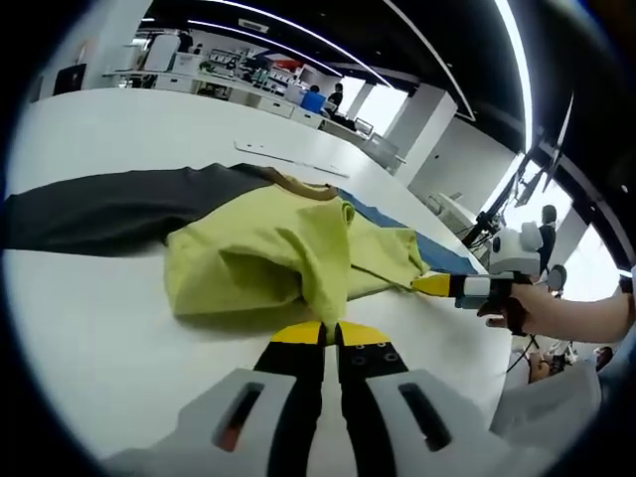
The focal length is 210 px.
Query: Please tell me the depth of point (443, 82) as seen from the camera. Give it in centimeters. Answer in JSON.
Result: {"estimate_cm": 301.6}
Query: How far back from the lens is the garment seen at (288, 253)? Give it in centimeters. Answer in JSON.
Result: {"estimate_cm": 11.8}
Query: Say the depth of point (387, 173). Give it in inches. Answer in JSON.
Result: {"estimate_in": 36.2}
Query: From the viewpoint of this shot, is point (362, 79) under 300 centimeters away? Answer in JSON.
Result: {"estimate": false}
